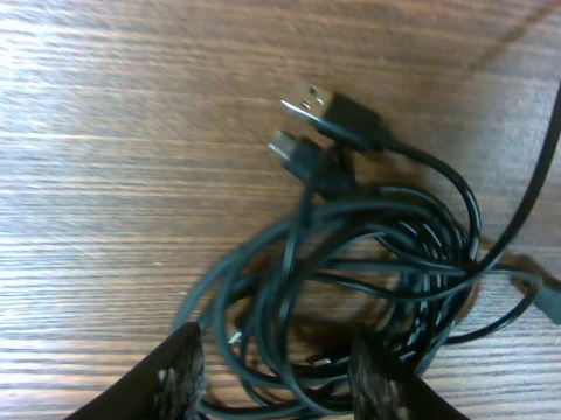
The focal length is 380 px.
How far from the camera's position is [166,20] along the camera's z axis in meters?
0.111

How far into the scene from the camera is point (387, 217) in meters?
0.130

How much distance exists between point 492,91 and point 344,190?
0.213 feet

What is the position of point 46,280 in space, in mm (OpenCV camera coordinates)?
(-81, 24, 130)

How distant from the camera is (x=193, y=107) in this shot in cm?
12.0

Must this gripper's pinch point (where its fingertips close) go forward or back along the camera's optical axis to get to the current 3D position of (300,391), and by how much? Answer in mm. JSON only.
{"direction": "forward", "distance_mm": 43}

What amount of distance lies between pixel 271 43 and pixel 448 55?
0.060 meters

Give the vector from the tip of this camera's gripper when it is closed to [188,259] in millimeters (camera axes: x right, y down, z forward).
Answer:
(-32, -16, 41)

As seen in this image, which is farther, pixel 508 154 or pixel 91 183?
pixel 508 154

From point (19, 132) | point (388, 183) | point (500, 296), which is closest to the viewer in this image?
point (19, 132)

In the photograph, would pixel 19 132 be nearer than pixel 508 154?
Yes

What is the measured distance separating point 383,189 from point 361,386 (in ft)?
0.232

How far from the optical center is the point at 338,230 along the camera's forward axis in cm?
12.9

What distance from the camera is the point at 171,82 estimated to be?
117mm

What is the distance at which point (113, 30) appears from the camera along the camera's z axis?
0.360 ft

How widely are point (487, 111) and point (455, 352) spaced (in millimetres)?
107

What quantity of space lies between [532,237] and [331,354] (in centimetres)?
9.8

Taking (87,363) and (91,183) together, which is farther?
(87,363)

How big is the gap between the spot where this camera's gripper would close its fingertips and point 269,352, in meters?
0.043

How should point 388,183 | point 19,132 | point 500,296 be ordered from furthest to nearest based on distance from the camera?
1. point 500,296
2. point 388,183
3. point 19,132

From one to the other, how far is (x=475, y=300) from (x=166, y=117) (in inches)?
5.72

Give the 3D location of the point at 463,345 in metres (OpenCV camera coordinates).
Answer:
(0.083, 0.062, 0.171)

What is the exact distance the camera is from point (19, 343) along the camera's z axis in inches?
5.35

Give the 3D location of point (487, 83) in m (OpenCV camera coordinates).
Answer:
(0.073, -0.045, 0.133)

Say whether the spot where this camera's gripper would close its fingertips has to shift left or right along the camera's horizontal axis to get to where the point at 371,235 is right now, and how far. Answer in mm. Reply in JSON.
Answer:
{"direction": "right", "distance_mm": 32}

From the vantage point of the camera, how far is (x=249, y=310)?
0.461 feet

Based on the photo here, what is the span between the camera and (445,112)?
134 millimetres
